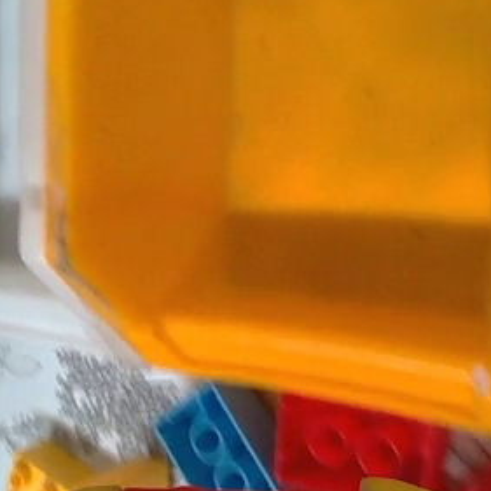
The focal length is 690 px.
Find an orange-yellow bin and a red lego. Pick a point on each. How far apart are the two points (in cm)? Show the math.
Orange-yellow bin: at (304, 37), depth ≈ 21.9 cm
Red lego: at (332, 444), depth ≈ 20.7 cm
Offset in the image plane ≈ 12.8 cm
Depth offset = 21.9 - 20.7 = 1.2 cm
Total distance = √(offset in the image plane² + depth offset²) = √(12.8² + 1.2²) = 12.9 cm
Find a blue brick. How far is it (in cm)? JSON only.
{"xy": [219, 435], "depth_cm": 22.5}
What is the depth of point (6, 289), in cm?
24.4
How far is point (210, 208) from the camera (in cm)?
22.6
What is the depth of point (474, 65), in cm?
19.4
